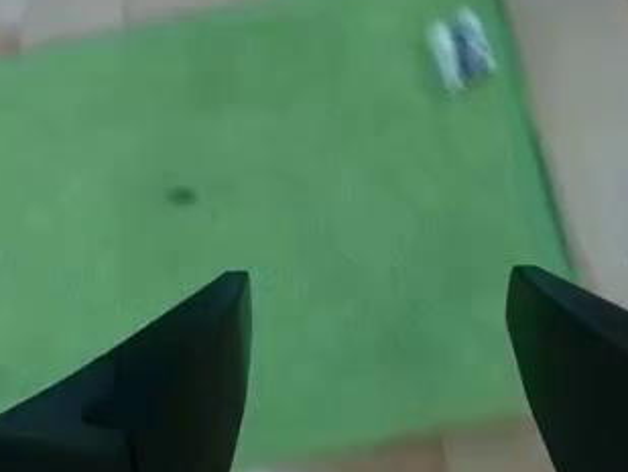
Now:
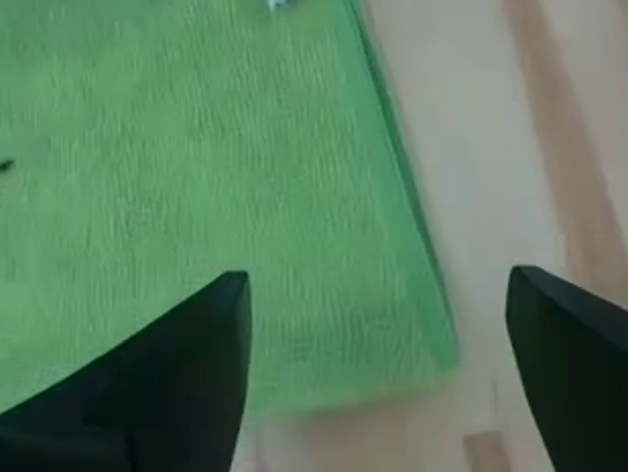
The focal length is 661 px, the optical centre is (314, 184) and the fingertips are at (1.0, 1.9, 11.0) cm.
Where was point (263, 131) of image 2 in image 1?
[432, 187]
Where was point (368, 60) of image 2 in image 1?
[530, 137]
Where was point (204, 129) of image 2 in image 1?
[378, 181]
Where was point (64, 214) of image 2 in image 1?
[238, 239]
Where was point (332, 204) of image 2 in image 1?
[489, 249]
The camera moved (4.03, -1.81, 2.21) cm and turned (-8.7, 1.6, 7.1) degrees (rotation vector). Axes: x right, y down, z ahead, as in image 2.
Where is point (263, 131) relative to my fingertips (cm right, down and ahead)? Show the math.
Match in image 1: (432, 187)
Lens distortion: small
Corrected for the turn = (432, 187) rotated by (8.7, -1.6, -7.1) degrees = (408, 73)
Disparity in x = 408 − 263 = 145 px
Pixels from centre = 408 − 314 = 94 px
Depth = (focal length × move right − pixels from centre × move ahead) / disparity = (661 × 4.03 − 94 × 2.21) / 145 = (2663.83 − 207.74) / 145 = 2456.09 / 145 = 16.9 cm
Right of the camera = (x − centre x) × depth / focal length = (263 − 314) × 16.9 / 661 = -1.3 cm
Down from the camera = (y − centre y) × depth / focal length = (131 − 184) × 16.9 / 661 = -1.4 cm
Offset = (right, down, depth) − fingertips = (-1.3, -1.4, 16.9) − (1.0, 1.9, 11.0) = (-2.3, -3.3, 5.9) cm
Would closing now pinch that exact spot? no
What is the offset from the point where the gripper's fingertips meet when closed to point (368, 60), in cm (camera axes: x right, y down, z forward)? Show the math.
Match in image 1: (530, 137)
Lens distortion: small
Corrected for the turn = (530, 137) rotated by (8.7, -1.6, -7.1) degrees = (501, 9)
Disparity in x = 501 − 368 = 133 px
Pixels from centre = 501 − 314 = 187 px
Depth = (focal length × move right − pixels from centre × move ahead) / disparity = (661 × 4.03 − 187 × 2.21) / 133 = (2663.83 − 413.27) / 133 = 2250.56 / 133 = 16.9 cm
Right of the camera = (x − centre x) × depth / focal length = (368 − 314) × 16.9 / 661 = 1.4 cm
Down from the camera = (y − centre y) × depth / focal length = (60 − 184) × 16.9 / 661 = -3.2 cm
Offset = (right, down, depth) − fingertips = (1.4, -3.2, 16.9) − (1.0, 1.9, 11.0) = (0.4, -5.1, 5.9) cm
Would closing now pinch that exact spot? no
